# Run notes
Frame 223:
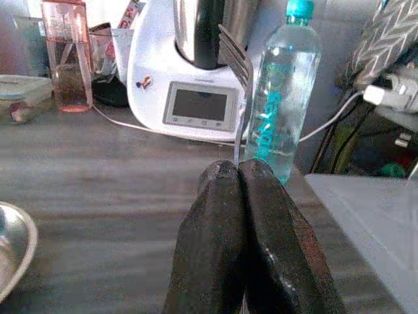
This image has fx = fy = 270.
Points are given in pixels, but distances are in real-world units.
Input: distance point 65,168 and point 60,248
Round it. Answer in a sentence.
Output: I'd say 6 inches.
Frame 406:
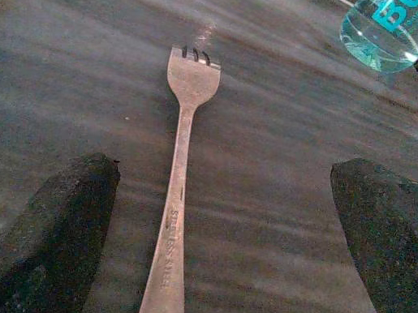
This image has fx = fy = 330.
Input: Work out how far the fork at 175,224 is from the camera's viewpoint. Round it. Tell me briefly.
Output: Roughly 4 inches from the viewpoint.
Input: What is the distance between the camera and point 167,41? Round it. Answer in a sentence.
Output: I'd say 6 inches.
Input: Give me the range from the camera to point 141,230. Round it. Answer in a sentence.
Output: It's 4 inches away.
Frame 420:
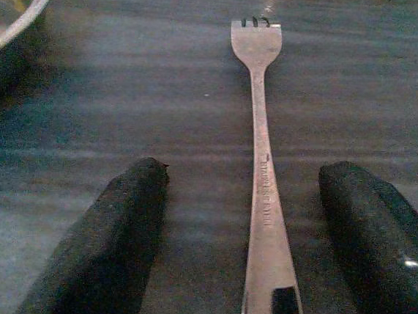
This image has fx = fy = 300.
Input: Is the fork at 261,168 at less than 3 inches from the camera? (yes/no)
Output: No
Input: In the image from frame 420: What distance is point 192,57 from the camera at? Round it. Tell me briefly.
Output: Estimated at 5 inches.
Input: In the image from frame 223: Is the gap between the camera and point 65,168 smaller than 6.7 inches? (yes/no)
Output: No
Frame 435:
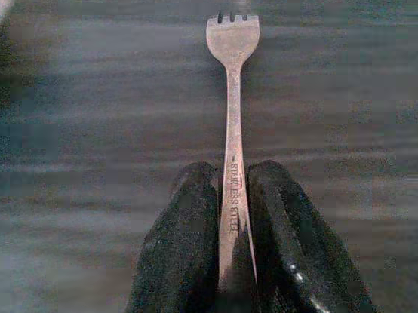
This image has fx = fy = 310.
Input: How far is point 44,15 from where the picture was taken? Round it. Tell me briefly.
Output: Approximately 6 inches.
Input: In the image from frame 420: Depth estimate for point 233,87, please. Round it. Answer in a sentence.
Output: The camera is 5 inches from point 233,87.
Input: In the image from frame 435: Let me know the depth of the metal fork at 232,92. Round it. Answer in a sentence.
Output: The camera is 5 inches from the metal fork at 232,92.
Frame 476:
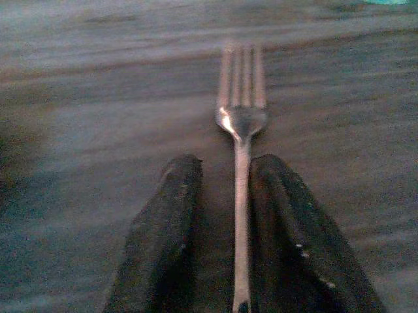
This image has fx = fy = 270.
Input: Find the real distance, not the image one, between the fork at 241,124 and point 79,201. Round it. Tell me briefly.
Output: approx 3 inches
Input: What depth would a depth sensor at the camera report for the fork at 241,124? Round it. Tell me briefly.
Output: Depth: 5 inches.
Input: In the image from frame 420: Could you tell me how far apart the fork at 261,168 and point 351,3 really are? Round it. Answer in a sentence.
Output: My estimate is 5 inches.
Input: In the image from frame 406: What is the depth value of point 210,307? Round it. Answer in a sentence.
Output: It's about 4 inches away.
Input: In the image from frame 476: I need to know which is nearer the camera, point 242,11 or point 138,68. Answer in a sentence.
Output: Point 138,68 is closer to the camera.
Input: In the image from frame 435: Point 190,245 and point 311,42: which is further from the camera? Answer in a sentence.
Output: It would be point 311,42.
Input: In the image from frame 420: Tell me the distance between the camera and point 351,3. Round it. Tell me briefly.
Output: Depth: 7 inches.
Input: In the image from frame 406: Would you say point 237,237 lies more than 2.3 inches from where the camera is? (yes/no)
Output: Yes
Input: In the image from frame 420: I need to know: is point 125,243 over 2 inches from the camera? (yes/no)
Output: Yes
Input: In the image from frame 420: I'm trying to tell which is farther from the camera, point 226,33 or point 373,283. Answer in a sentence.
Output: The farther one is point 226,33.
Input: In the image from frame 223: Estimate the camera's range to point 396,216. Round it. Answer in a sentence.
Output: That's 13 inches.
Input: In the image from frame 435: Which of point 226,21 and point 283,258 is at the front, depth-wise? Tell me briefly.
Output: point 283,258
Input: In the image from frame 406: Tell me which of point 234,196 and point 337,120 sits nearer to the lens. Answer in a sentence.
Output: Point 234,196 is nearer.
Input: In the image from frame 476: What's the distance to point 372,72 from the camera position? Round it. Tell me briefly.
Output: Maybe 6 inches.
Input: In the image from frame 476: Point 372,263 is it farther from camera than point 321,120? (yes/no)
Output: No
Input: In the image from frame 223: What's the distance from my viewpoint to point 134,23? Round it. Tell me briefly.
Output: About 23 inches from the camera.
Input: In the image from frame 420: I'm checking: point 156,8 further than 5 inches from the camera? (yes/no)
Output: Yes
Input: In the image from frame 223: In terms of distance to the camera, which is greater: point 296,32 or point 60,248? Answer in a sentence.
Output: That would be point 296,32.
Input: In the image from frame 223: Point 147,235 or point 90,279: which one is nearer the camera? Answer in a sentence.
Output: It looks like point 90,279 is nearer.
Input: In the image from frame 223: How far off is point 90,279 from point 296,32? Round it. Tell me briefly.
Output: Looks like 12 inches.
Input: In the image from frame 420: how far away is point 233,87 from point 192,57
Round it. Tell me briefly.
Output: Roughly 1 inch in a straight line.
